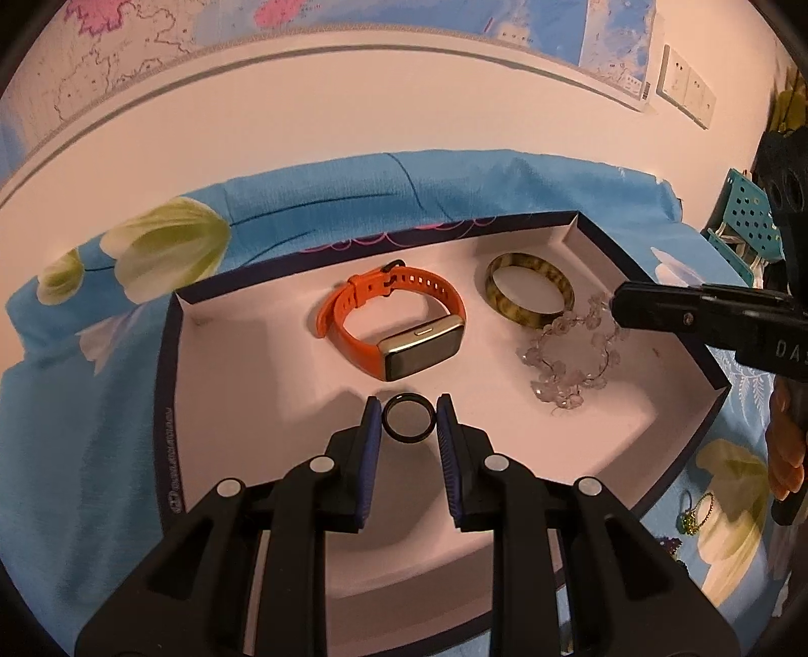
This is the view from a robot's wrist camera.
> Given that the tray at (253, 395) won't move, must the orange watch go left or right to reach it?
Left
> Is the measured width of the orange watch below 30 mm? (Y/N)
N
